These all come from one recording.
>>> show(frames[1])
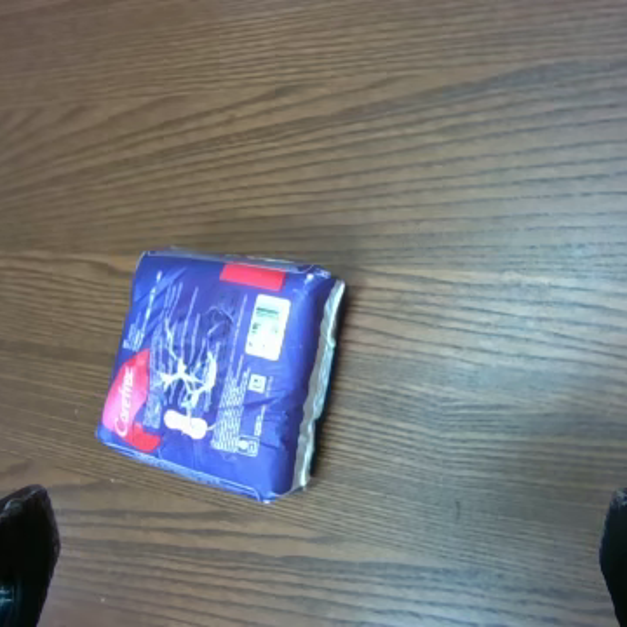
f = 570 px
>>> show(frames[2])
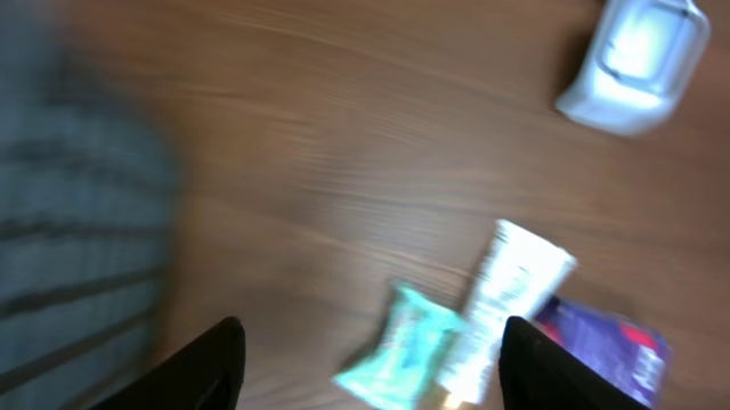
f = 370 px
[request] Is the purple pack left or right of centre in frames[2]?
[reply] right
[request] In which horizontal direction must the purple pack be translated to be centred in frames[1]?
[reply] right
